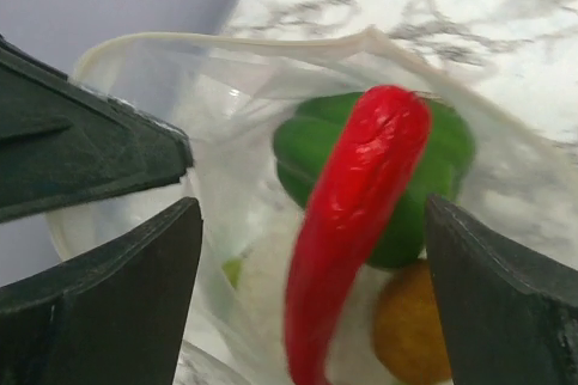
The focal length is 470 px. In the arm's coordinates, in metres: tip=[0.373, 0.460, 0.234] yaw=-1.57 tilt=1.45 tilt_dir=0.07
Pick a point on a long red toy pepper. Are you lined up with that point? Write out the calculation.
Long red toy pepper: at (378, 150)
Where the gripper would land if it went straight down: (332, 223)
Error right in the picture ~ 0.020 m
Error up in the picture ~ 0.022 m
Picture right, in the arm's axes = (cos(yaw), sin(yaw)) = (cos(-1.57), sin(-1.57)) = (0.001, -1.000)
Picture up, in the arm's axes = (-sin(yaw), cos(yaw)) = (1.000, 0.001)
Move = error right * picture right + error up * picture up = 0.020 * (0.001, -1.000) + 0.022 * (1.000, 0.001) = (0.022, -0.020) m
Target = tip + move = (0.373, 0.460) + (0.022, -0.020) = (0.395, 0.440) m
Length of the move = sqrt(0.022**2 + (-0.020)**2) = 0.030 m
Lined up (within 0.02 m)? 0.030 >= 0.02, so no
